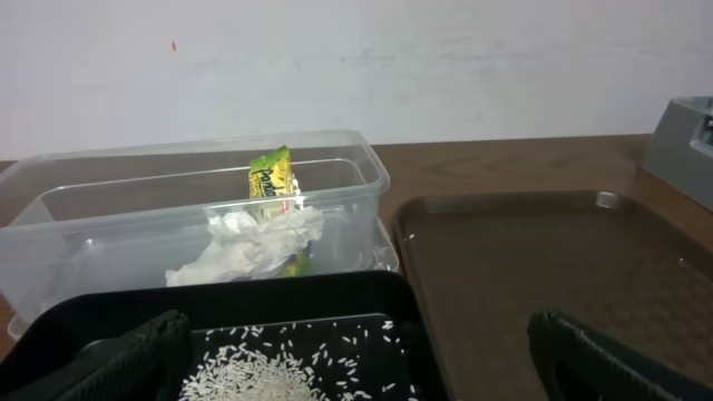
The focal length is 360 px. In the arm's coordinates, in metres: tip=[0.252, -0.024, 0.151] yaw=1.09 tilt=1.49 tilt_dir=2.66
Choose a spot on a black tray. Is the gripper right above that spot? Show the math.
Black tray: pixel (354, 300)
Going straight down, the gripper lands: below the image
Gap right in the image ≈ -0.002 m
Gap up in the image ≈ 0.150 m
Image right, in the arm's axes = (cos(yaw), sin(yaw)) = (cos(1.09), sin(1.09)) = (0.462, 0.887)
Image up, in the arm's axes = (-sin(yaw), cos(yaw)) = (-0.887, 0.462)
Move = gap right × image right + gap up × image up = -0.002 × (0.462, 0.887) + 0.150 × (-0.887, 0.462) = (-0.134, 0.068) m
New position = tip + move = (0.252, -0.024) + (-0.134, 0.068) = (0.118, 0.044) m
Length of the move = √((-0.134)² + 0.068²) = 0.150 m
Lined up (within 0.02 m)? 0.150 ≥ 0.02, so no
